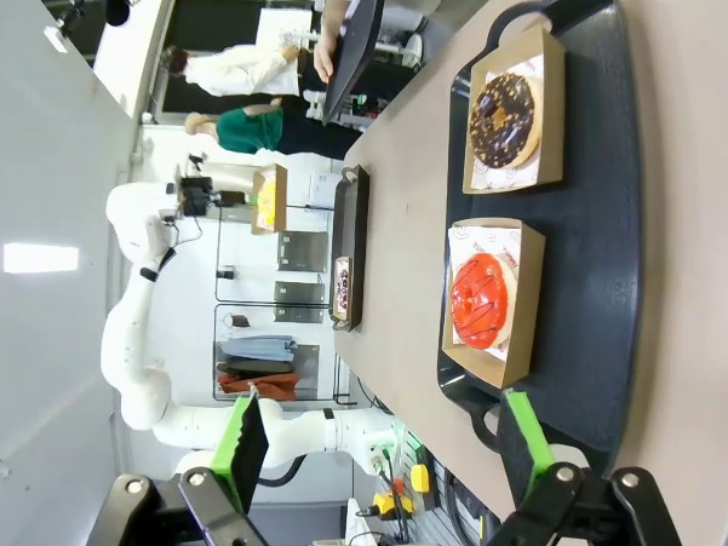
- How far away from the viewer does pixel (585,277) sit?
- 12.0 inches.
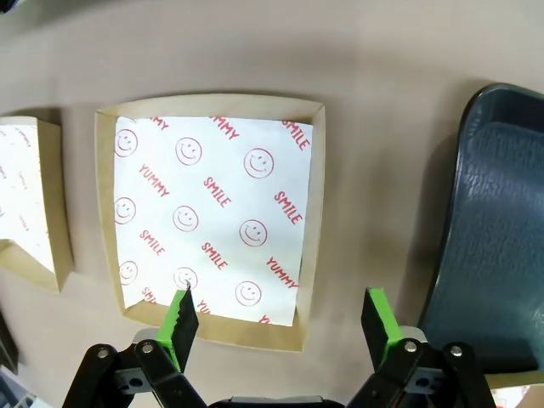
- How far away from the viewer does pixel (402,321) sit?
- 7.5 inches.
